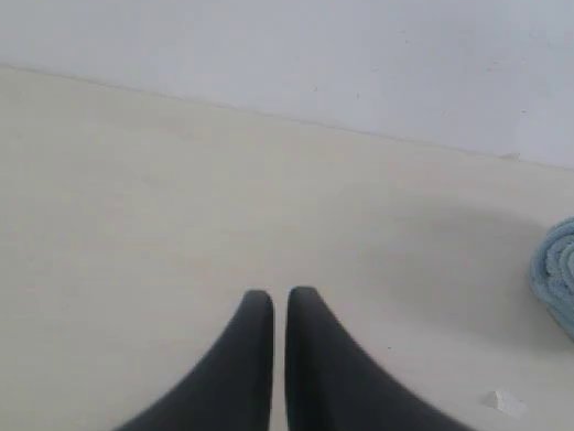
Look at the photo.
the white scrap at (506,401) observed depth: 35.4 cm
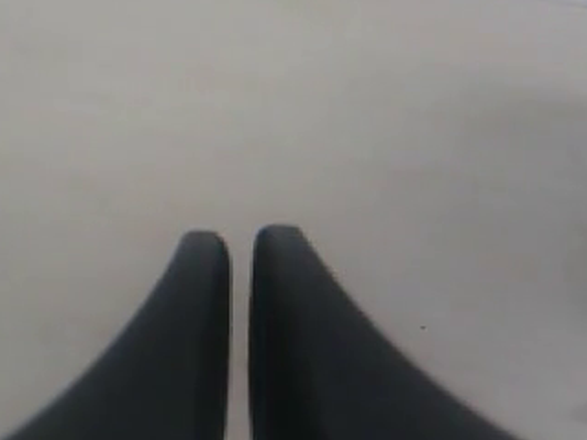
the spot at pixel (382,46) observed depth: 55.6 cm
